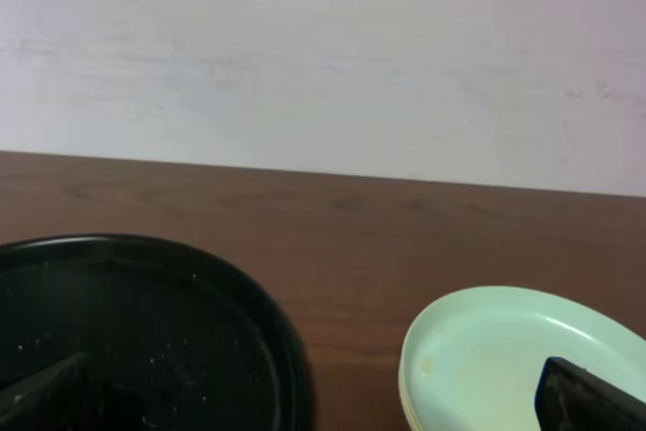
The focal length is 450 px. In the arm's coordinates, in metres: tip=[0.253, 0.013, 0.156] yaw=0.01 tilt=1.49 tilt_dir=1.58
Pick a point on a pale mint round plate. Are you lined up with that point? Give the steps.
Pale mint round plate: at (485, 337)
Going straight down, the gripper lands: below the picture
Error right in the picture ≈ 0.129 m
Error up in the picture ≈ 0.189 m
Picture right, in the arm's axes = (cos(yaw), sin(yaw)) = (cos(0.01), sin(0.01)) = (1.000, 0.010)
Picture up, in the arm's axes = (-sin(yaw), cos(yaw)) = (-0.010, 1.000)
Move = error right × picture right + error up × picture up = 0.129 × (1.000, 0.010) + 0.189 × (-0.010, 1.000) = (0.127, 0.190) m
Target = tip + move = (0.253, 0.013) + (0.127, 0.190) = (0.380, 0.203) m
Distance to move = √(0.127² + 0.190²) = 0.229 m
Lined up (within 0.02 m)? 0.229 ≥ 0.02, so no
